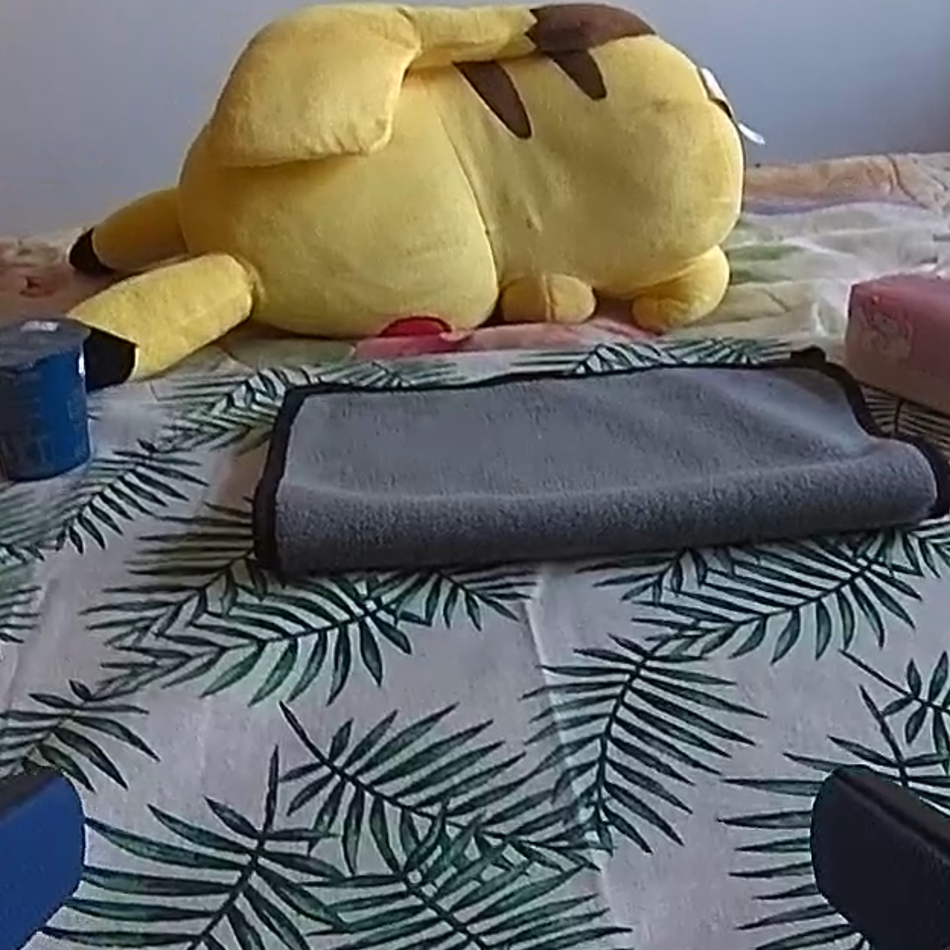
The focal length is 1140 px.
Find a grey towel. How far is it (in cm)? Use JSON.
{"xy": [583, 466], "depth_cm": 50.2}
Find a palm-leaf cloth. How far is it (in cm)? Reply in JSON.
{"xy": [446, 725], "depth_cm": 36.4}
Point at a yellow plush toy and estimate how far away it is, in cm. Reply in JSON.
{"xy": [446, 192], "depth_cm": 70.5}
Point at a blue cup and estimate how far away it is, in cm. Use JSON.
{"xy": [31, 398], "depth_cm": 51.5}
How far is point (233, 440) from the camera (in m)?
0.56
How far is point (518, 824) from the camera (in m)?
0.33
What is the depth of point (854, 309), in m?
0.58
